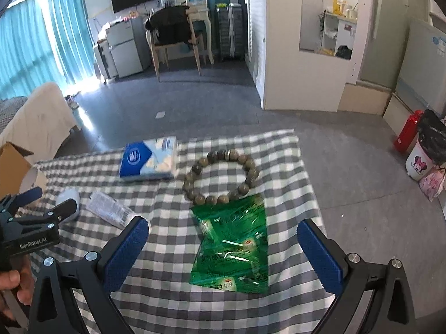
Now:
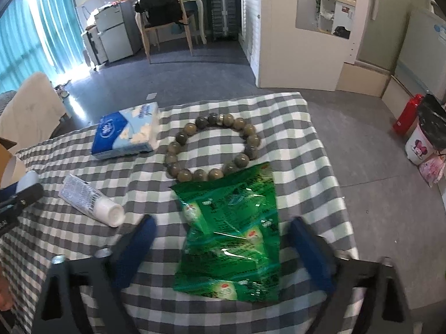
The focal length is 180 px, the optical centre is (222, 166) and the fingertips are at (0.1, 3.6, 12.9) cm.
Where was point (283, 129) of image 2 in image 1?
[277, 164]
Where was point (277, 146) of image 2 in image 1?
[270, 178]
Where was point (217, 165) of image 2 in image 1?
[225, 192]
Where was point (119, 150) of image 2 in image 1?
[145, 175]
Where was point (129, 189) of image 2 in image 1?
[154, 207]
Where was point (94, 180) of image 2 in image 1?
[121, 198]
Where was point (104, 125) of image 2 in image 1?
[130, 153]
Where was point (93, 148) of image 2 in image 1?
[121, 171]
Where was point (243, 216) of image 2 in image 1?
[242, 229]
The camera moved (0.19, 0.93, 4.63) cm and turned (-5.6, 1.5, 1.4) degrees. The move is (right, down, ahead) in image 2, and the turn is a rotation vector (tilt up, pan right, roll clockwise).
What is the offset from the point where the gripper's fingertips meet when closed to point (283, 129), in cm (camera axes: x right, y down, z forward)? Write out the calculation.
Same point in image 1: (277, 164)
Lens distortion: too large to triangulate
Estimated depth ~ 15.2 cm
Right of the camera ~ 5.4 cm
Down from the camera ~ -3.3 cm
Offset = (right, down, depth) - fingertips = (5.4, -3.3, 15.2) - (0.1, 3.6, 12.9) = (5.3, -6.9, 2.3) cm
Would the fingertips close on that exact spot? no
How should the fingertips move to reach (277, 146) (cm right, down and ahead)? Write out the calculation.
Same point in image 1: (270, 178)
Lens distortion: small
With the camera's turn undone = (270, 178) rotated by (5.6, -1.5, -1.4) degrees = (265, 159)
Disparity in y = 159 - 146 = 13 px
Pixels from centre = 159 - 166 = -7 px
Depth = (focal length * move down - pixels from centre * move ahead) / disparity = (180 * 0.93 - (-7) * 4.63) / 13 = (167.4 - (-32.41)) / 13 = 199.81 / 13 = 15.4 cm
Right of the camera ~ 4.8 cm
Down from the camera ~ -1.8 cm
Offset = (right, down, depth) - fingertips = (4.8, -1.8, 15.4) - (0.1, 3.6, 12.9) = (4.7, -5.4, 2.5) cm
Would the fingertips close on that exact spot? no
